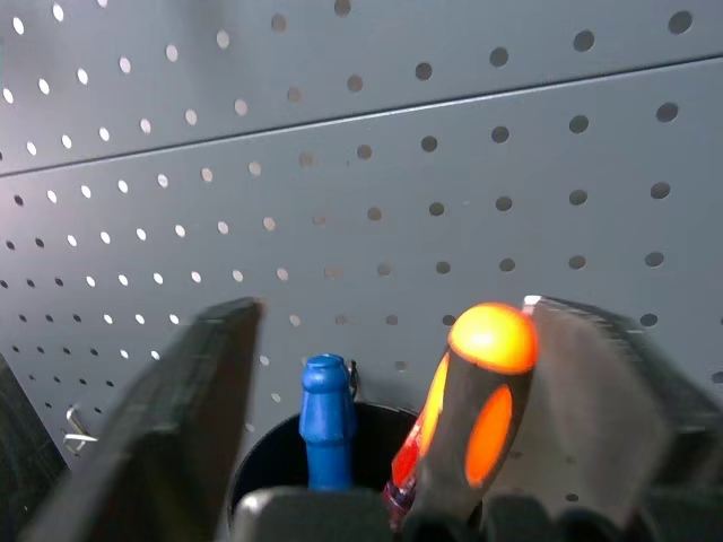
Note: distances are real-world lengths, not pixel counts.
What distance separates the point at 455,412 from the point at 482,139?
11.4 centimetres

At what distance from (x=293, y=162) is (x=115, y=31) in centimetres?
10.5

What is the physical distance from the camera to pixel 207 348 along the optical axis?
0.253 feet

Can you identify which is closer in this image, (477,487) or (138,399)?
(138,399)

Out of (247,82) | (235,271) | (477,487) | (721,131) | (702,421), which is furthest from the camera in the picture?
(235,271)

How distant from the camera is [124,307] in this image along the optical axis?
28.1 centimetres

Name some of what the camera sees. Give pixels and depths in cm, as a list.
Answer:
- screwdriver (468, 425): 11.5 cm

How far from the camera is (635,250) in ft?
0.597

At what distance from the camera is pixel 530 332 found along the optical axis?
107mm

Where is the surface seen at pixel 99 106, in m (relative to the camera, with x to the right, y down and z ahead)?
(-0.135, -0.086, 0.226)

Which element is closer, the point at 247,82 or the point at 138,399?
the point at 138,399

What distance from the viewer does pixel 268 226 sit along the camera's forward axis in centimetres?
22.9

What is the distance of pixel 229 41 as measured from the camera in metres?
0.196

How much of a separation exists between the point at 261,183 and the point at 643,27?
0.167m

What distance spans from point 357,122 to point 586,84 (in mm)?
91

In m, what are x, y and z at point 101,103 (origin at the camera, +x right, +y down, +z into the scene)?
(-0.134, -0.087, 0.225)

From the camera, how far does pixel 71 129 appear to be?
9.31 inches

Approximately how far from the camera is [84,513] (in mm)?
53
